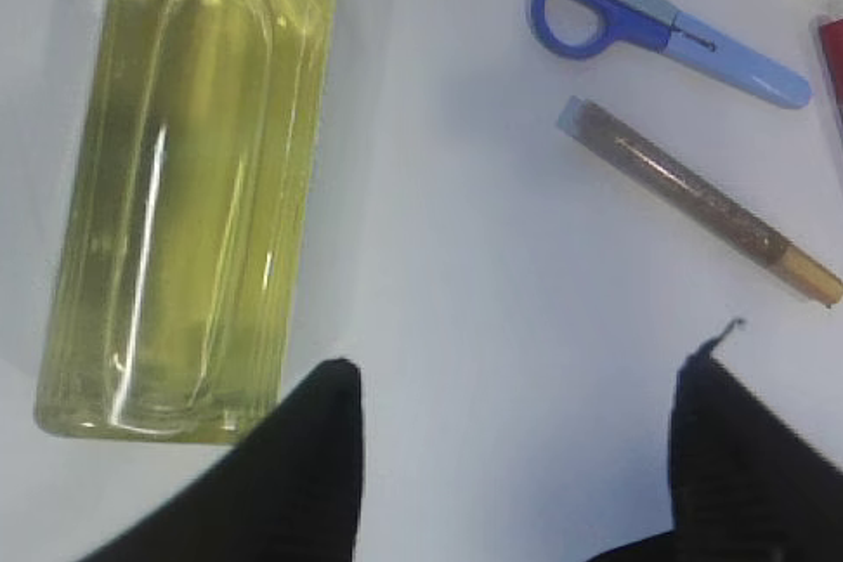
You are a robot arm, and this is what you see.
In the wrist view, how should the gripper be shifted to sit in line with the blue scissors in cm? Answer in JSON. Positive means right and up.

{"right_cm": 4.5, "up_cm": 2.0}

Which side of the fingers is the gold pen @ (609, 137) on, and how far over in cm? Answer in JSON. Use signs: + is right.

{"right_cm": 3.5}

How far in the gripper's pointing direction does the bottle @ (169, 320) lie beyond the fingertips in cm? Answer in JSON.

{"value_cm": 9.3}

How far ahead of your fingertips is the blue scissors, counting only the way the gripper faces in cm? Answer in JSON.

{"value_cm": 22.6}

Is the gripper going to be short of the gold pen even after moving 11 centimeters in the direction it points? Answer in JSON.

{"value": true}

